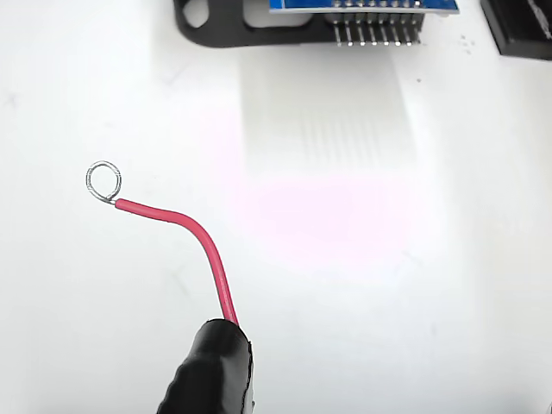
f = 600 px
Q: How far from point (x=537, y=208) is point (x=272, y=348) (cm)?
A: 15.8 centimetres
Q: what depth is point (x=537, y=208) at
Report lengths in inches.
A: 11.6 inches
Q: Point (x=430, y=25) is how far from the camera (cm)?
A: 35.2 centimetres
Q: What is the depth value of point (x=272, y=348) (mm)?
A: 259 millimetres
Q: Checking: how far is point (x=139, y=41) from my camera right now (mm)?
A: 339 millimetres
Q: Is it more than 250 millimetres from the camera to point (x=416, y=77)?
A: yes
